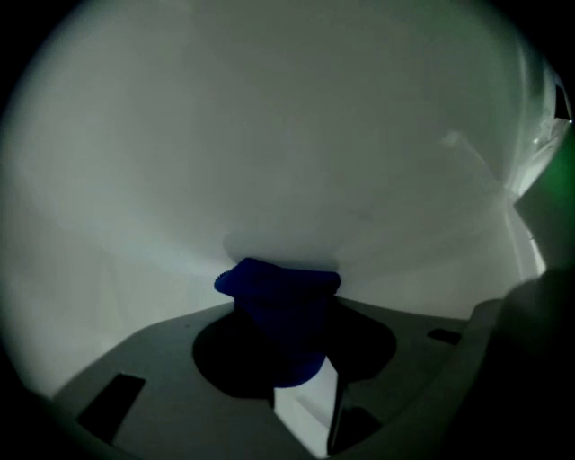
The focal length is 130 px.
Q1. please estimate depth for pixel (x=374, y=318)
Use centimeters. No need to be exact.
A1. 6

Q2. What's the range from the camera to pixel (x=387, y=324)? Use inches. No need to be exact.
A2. 2

